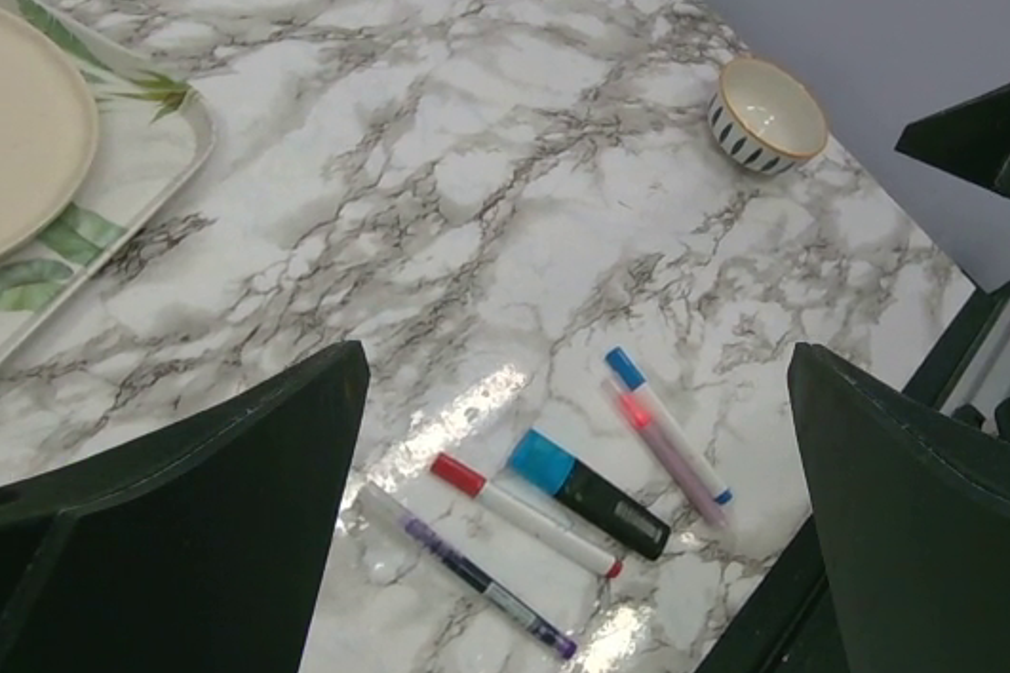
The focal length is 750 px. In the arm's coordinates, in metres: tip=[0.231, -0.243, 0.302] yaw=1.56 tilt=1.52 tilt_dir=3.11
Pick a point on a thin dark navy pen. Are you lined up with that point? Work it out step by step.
Thin dark navy pen: at (373, 500)
Going straight down, the gripper lands at: (355, 625)
Gap right in the image ~ -0.003 m
Gap up in the image ~ 0.061 m
Image right, in the arm's axes = (cos(yaw), sin(yaw)) = (cos(1.56), sin(1.56)) = (0.011, 1.000)
Image up, in the arm's axes = (-sin(yaw), cos(yaw)) = (-1.000, 0.011)
Move = gap right * image right + gap up * image up = -0.003 * (0.011, 1.000) + 0.061 * (-1.000, 0.011) = (-0.061, -0.002) m
Goal = tip + move = (0.231, -0.243) + (-0.061, -0.002) = (0.170, -0.245) m
Distance to move = sqrt((-0.061)**2 + (-0.002)**2) = 0.061 m
Lined up (within 0.02 m)? 0.061 >= 0.02, so no
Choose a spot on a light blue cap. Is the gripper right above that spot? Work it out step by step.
Light blue cap: at (539, 459)
Going straight down, the gripper lands at: (355, 625)
Gap right in the image ~ 0.083 m
Gap up in the image ~ 0.093 m
Image right, in the arm's axes = (cos(yaw), sin(yaw)) = (cos(1.56), sin(1.56)) = (0.011, 1.000)
Image up, in the arm's axes = (-sin(yaw), cos(yaw)) = (-1.000, 0.011)
Move = gap right * image right + gap up * image up = 0.083 * (0.011, 1.000) + 0.093 * (-1.000, 0.011) = (-0.092, 0.084) m
Goal = tip + move = (0.231, -0.243) + (-0.092, 0.084) = (0.139, -0.159) m
Distance to move = sqrt((-0.092)**2 + 0.084**2) = 0.125 m
Lined up (within 0.02 m)? 0.125 >= 0.02, so no
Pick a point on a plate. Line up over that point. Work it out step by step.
Plate: at (44, 101)
Going straight down, the gripper lands at: (355, 625)
Gap right in the image ~ -0.223 m
Gap up in the image ~ 0.245 m
Image right, in the arm's axes = (cos(yaw), sin(yaw)) = (cos(1.56), sin(1.56)) = (0.011, 1.000)
Image up, in the arm's axes = (-sin(yaw), cos(yaw)) = (-1.000, 0.011)
Move = gap right * image right + gap up * image up = -0.223 * (0.011, 1.000) + 0.245 * (-1.000, 0.011) = (-0.247, -0.220) m
Goal = tip + move = (0.231, -0.243) + (-0.247, -0.220) = (-0.016, -0.463) m
Distance to move = sqrt((-0.247)**2 + (-0.220)**2) = 0.331 m
Lined up before the move (within 0.02 m)? 0.331 >= 0.02, so no
